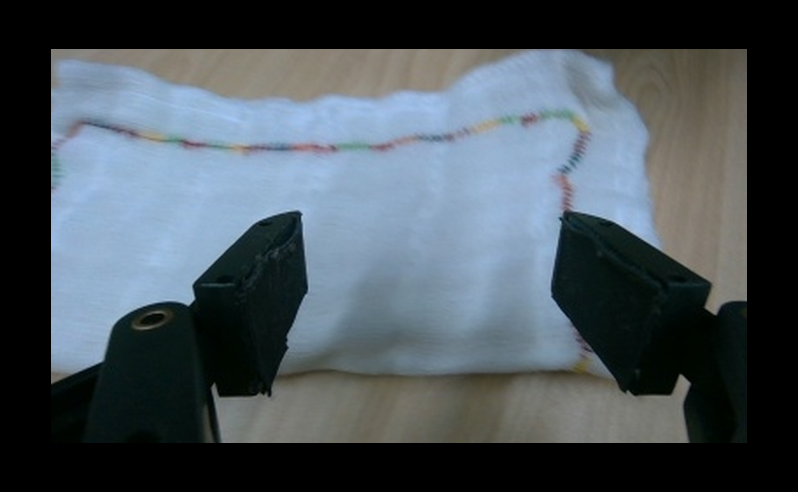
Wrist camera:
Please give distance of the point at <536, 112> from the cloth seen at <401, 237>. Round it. about 3 inches
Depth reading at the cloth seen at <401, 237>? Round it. about 6 inches
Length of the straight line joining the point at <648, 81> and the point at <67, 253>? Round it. about 11 inches
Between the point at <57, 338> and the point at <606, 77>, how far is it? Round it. about 10 inches
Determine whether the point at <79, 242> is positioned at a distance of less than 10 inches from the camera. yes
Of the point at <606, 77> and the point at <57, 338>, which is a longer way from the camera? the point at <606, 77>
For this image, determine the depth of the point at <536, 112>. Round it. about 7 inches
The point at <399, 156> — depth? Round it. about 7 inches
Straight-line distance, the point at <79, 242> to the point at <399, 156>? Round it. about 6 inches
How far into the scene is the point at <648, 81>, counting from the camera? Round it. about 7 inches
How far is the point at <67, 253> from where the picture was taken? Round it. about 6 inches
